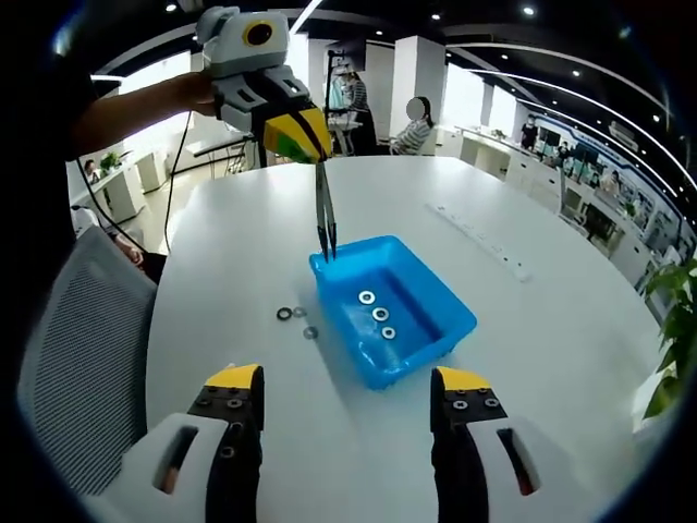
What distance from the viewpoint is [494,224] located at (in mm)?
472

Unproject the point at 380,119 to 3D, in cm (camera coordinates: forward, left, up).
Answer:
(371.1, -58.7, 280.1)

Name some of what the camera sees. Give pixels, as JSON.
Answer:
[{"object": "tweezers", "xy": [325, 213]}]

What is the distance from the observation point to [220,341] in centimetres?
22.6

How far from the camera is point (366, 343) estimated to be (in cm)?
23.8

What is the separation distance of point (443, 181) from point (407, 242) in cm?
42.7

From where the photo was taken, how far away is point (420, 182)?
64.4 cm

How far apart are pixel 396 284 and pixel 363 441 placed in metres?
0.202

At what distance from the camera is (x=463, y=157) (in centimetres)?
263.0

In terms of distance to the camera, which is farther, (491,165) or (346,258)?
(491,165)

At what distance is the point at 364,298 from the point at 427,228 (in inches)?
9.10

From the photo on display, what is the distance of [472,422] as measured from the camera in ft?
0.263

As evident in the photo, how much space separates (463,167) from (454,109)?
4195mm

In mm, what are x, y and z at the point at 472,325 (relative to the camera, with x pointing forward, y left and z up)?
(196, -119, -57)

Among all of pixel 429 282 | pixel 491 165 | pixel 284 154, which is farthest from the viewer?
pixel 491 165

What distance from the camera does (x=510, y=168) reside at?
189.9cm

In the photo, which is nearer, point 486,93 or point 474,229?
point 474,229

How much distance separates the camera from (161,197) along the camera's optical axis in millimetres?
2460
